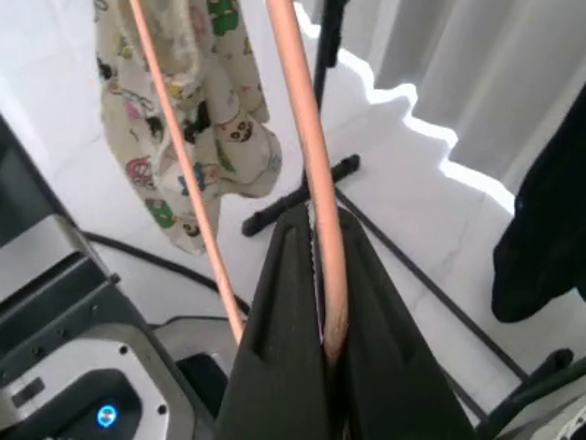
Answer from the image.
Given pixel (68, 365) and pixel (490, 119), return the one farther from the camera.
pixel (490, 119)
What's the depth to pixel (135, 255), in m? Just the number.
1.18
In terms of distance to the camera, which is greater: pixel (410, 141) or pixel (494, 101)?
pixel (410, 141)
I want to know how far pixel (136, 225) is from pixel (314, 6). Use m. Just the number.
0.96
